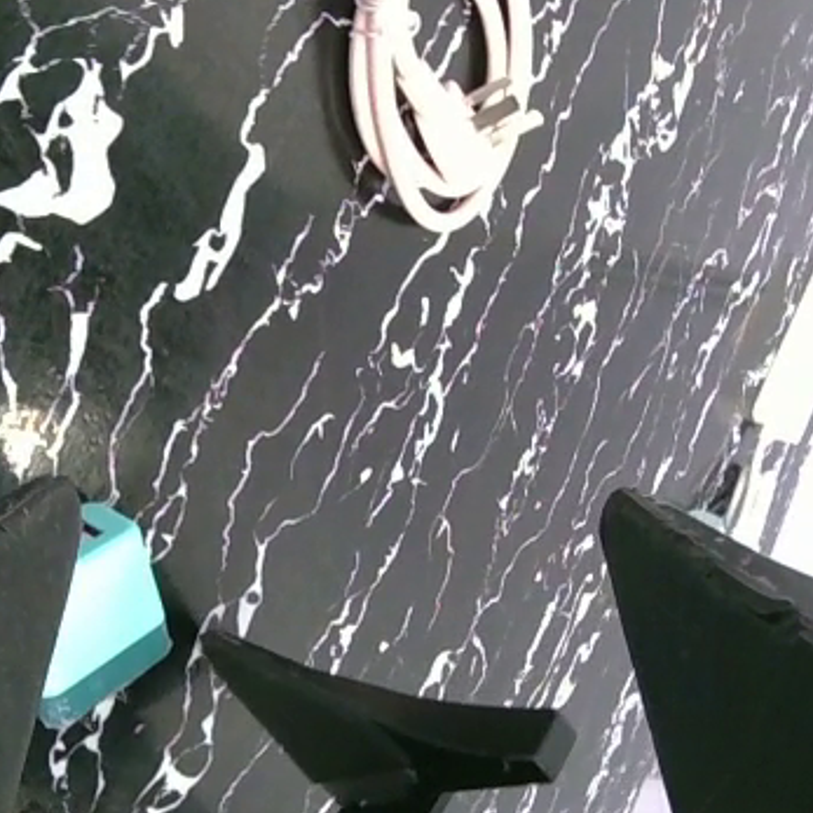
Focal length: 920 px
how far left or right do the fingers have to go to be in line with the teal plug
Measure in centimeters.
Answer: Left by 6.3 centimeters
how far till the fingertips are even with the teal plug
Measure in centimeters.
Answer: Approximately 2.4 centimeters
